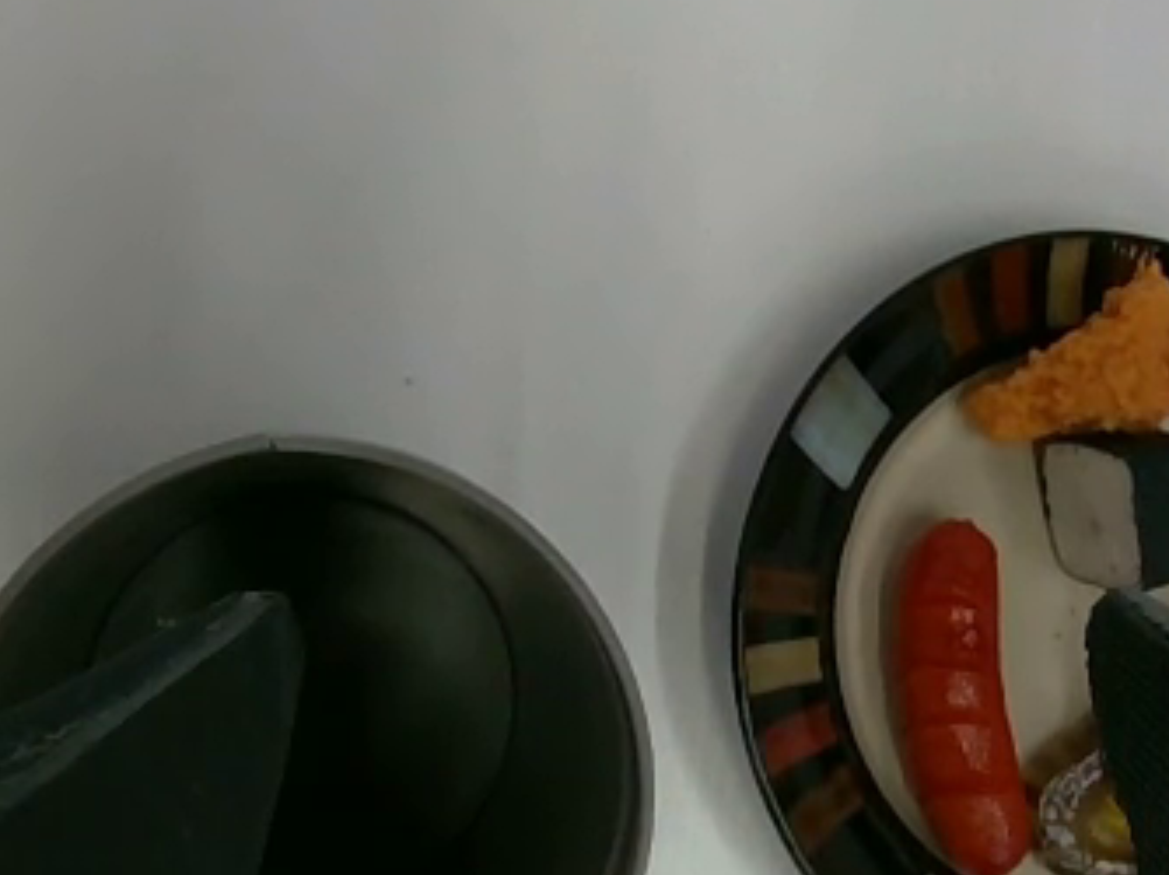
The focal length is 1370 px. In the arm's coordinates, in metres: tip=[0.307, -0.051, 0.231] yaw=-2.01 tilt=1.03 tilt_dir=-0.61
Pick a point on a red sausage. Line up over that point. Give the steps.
Red sausage: at (960, 761)
Where the gripper would land: (562, 629)
Gap right in the picture ≈ 0.125 m
Gap up in the picture ≈ -0.033 m
Picture right, in the arm's axes = (cos(yaw), sin(yaw)) = (cos(-2.01), sin(-2.01)) = (-0.425, -0.905)
Picture up, in the arm's axes = (-sin(yaw), cos(yaw)) = (0.905, -0.425)
Move = gap right × picture right + gap up × picture up = 0.125 × (-0.425, -0.905) + (-0.033) × (0.905, -0.425) = (-0.083, -0.099) m
Goal = tip + move = (0.307, -0.051) + (-0.083, -0.099) = (0.224, -0.150) m
Distance to move = √((-0.083)² + (-0.099)²) = 0.129 m
Lined up to begin with (within 0.02 m)? 0.129 ≥ 0.02, so no
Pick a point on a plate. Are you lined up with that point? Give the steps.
Plate: at (876, 456)
Where the gripper would land: (562, 629)
Gap right in the picture ≈ 0.108 m
Gap up in the picture ≈ 0.047 m
Picture right, in the arm's axes = (cos(yaw), sin(yaw)) = (cos(-2.01), sin(-2.01)) = (-0.425, -0.905)
Picture up, in the arm's axes = (-sin(yaw), cos(yaw)) = (0.905, -0.425)
Move = gap right × picture right + gap up × picture up = 0.108 × (-0.425, -0.905) + 0.047 × (0.905, -0.425) = (-0.003, -0.118) m
Goal = tip + move = (0.307, -0.051) + (-0.003, -0.118) = (0.304, -0.169) m
Distance to move = √((-0.003)² + (-0.118)²) = 0.118 m
Lined up (within 0.02 m)? 0.118 ≥ 0.02, so no
